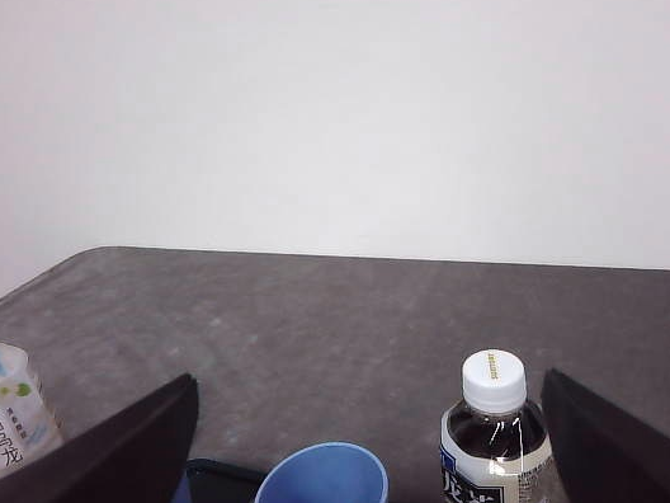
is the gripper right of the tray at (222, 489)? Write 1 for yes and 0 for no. 1
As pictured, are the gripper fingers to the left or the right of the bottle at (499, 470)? left
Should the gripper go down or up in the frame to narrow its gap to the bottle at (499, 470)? down
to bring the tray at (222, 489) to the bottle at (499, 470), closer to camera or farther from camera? closer
